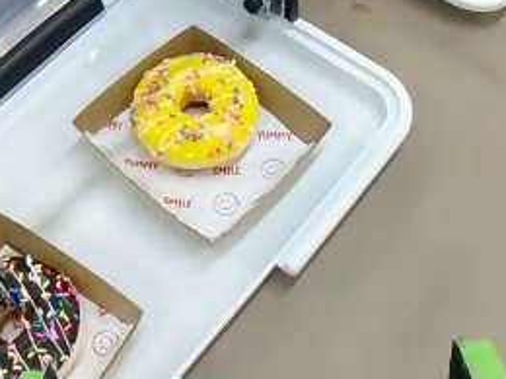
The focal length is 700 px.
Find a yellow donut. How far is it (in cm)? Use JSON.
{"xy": [207, 137], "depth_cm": 49.1}
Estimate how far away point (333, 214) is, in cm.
47.4
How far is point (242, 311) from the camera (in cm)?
46.8
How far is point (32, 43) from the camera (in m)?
0.330
